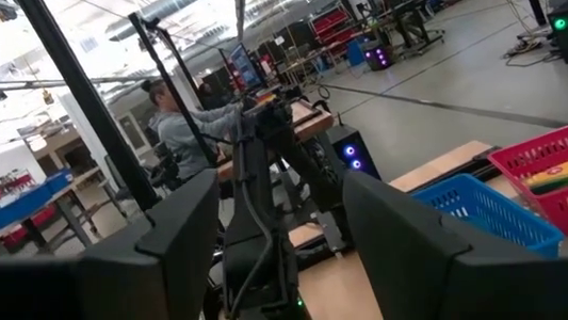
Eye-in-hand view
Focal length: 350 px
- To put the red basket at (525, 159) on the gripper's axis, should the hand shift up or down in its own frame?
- down
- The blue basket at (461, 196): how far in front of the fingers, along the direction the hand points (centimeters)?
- around 26.5 cm
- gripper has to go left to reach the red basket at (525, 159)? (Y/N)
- N
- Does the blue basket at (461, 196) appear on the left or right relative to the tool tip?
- right
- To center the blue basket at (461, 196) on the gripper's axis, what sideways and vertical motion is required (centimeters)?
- right by 24.1 cm and down by 17.2 cm
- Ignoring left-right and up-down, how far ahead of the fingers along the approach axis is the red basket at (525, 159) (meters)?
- around 0.277 m
